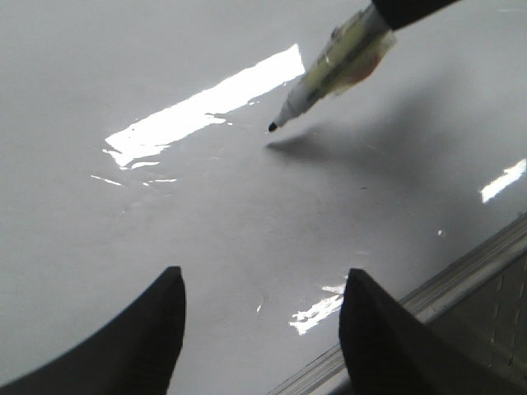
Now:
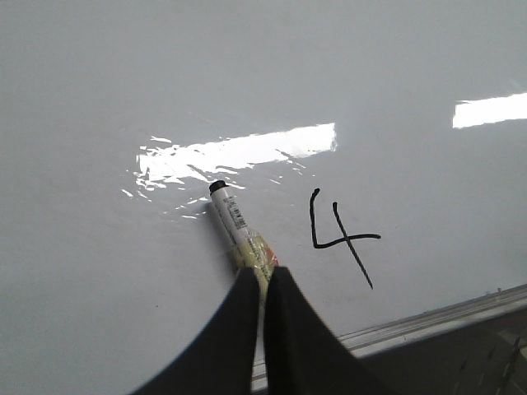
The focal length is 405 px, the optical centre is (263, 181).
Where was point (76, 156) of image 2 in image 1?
out of view
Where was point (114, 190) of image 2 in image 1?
out of view
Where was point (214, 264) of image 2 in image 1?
hidden
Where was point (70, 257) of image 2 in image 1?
out of view
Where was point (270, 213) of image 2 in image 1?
[219, 204]
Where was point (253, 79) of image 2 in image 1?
[145, 26]
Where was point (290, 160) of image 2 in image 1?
[227, 124]
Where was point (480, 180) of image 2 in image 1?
[476, 72]
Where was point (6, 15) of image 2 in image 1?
out of view
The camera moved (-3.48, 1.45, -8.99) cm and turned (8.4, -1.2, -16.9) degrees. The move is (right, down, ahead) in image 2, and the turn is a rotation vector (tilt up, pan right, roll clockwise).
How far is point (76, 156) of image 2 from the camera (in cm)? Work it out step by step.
Match in image 1: out of view, so can't triangulate
Depth ≈ 30.3 cm
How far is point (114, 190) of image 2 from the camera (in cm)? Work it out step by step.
Match in image 1: out of view, so can't triangulate
Depth ≈ 30.2 cm
